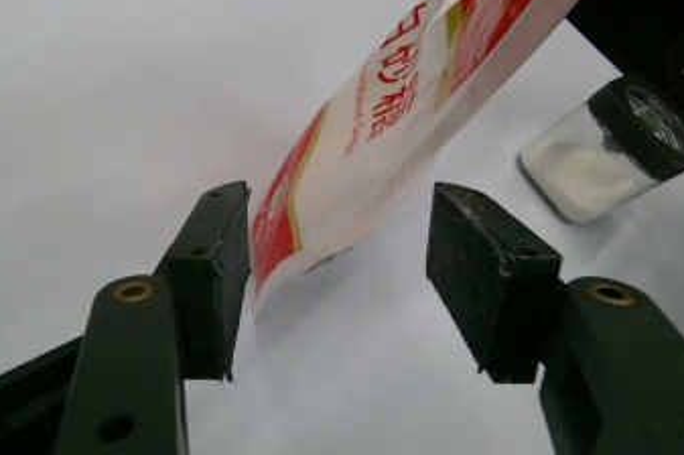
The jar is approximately 68 mm in width.
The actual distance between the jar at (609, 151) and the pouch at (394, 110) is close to 228 mm.
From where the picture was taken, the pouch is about 144 mm away.
